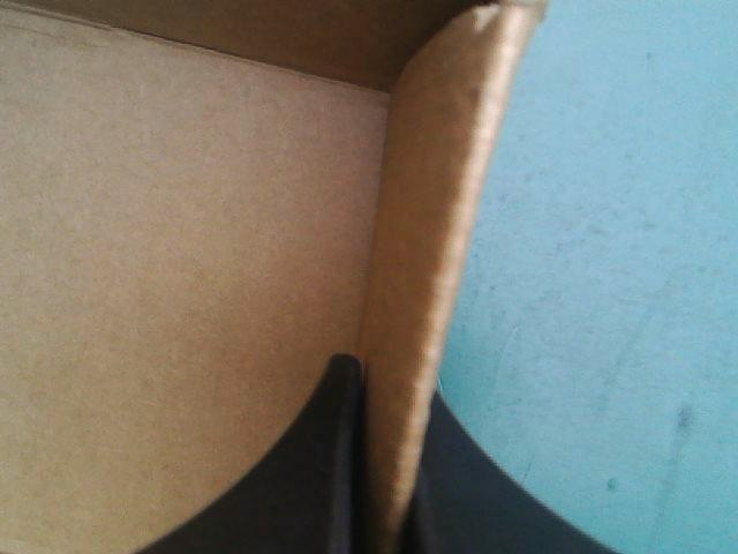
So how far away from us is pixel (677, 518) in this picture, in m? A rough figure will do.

The camera is 0.22 m from pixel (677, 518).

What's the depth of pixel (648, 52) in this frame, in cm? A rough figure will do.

About 23 cm from the camera.

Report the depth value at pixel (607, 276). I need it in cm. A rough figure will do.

Around 22 cm.

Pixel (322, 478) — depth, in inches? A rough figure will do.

Its depth is about 3 in.

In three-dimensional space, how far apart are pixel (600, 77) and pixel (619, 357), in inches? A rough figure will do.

Approximately 4 in.

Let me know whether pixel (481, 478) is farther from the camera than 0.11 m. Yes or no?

No.

